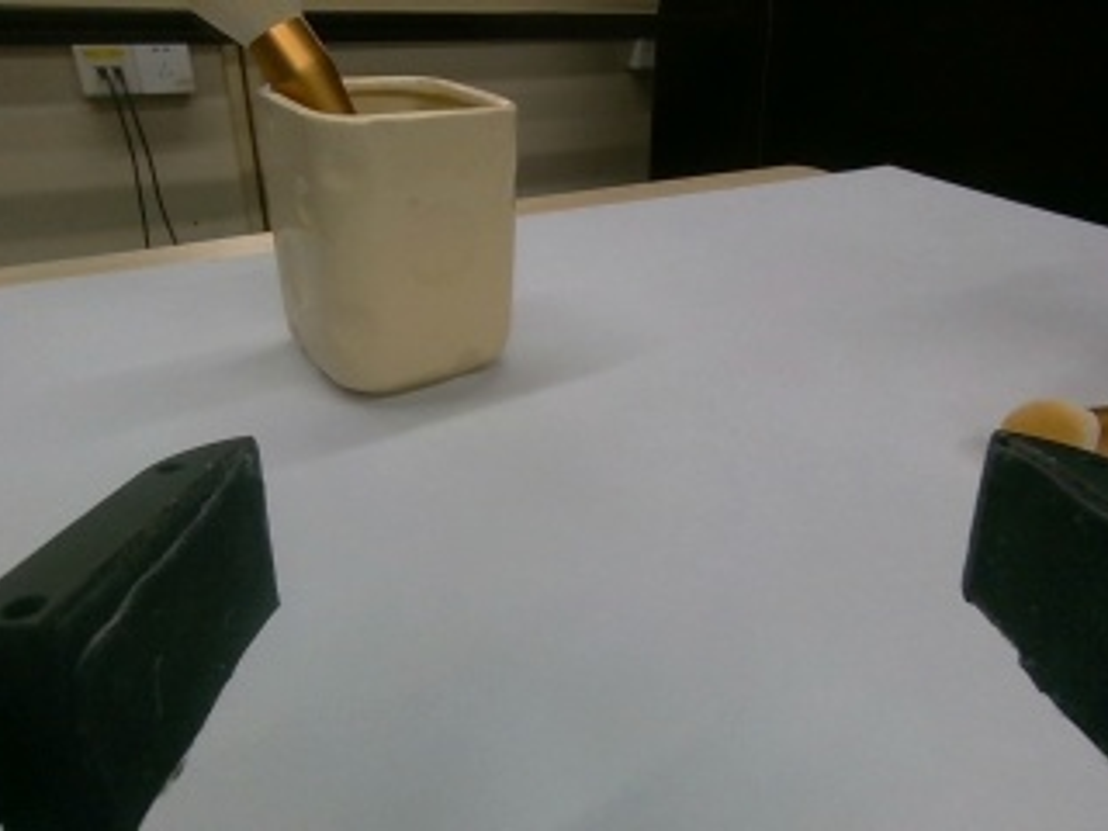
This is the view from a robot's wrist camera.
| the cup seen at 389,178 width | 0.095 m |
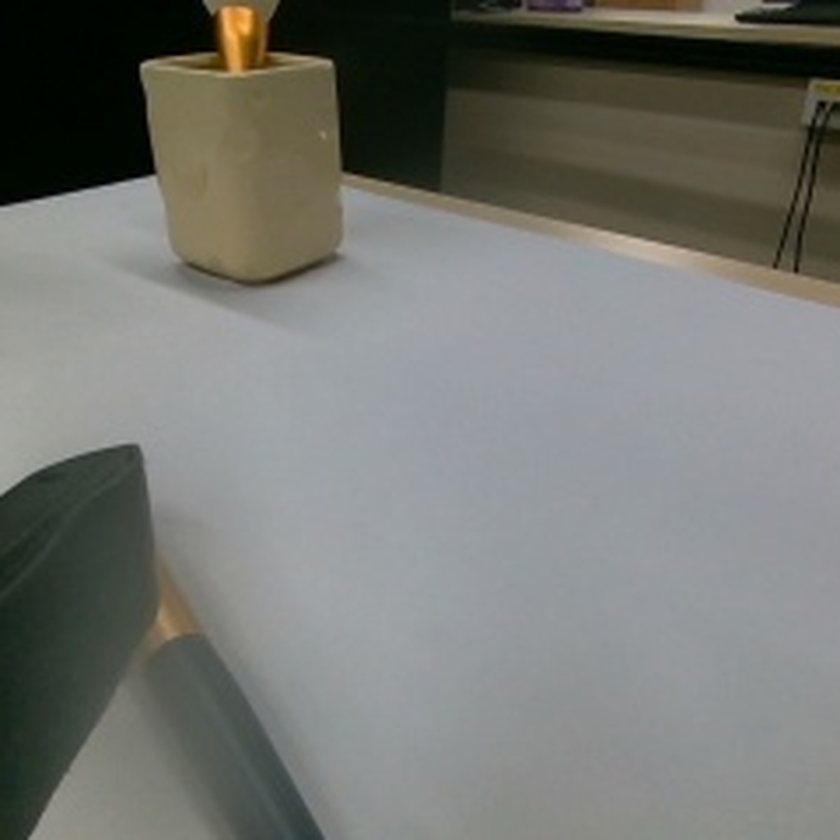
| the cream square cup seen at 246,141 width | 0.095 m |
